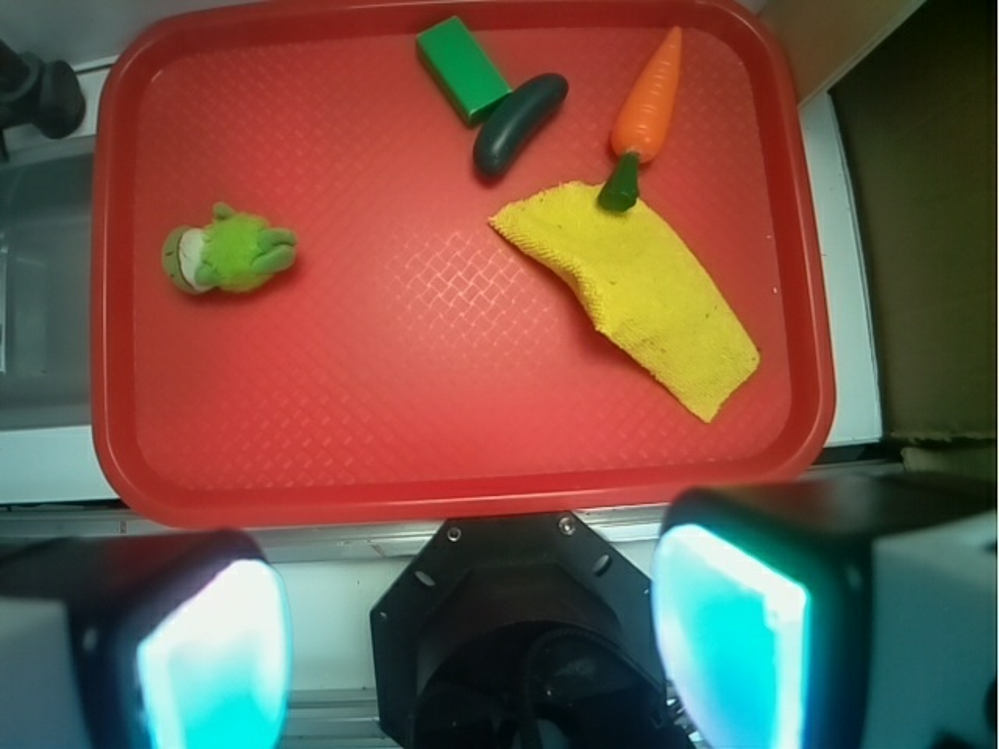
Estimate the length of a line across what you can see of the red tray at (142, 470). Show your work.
Real size: about 40.6 cm
Opposite edges: (93, 271), (815, 239)
Size in the image = sqrt((815 - 93)^2 + (271 - 239)^2) = 723 px
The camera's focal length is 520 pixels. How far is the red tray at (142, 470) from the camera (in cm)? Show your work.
Depth = focal length * real size / size in the image = 520 * 40.6 / 723 = 29.2 cm
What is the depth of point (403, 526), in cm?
28.4
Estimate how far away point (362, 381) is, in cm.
28.5
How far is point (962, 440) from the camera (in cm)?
25.0
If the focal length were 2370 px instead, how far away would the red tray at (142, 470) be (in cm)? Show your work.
Depth = focal length * real size / size in the image = 2370 * 40.6 / 723 = 133.1 cm
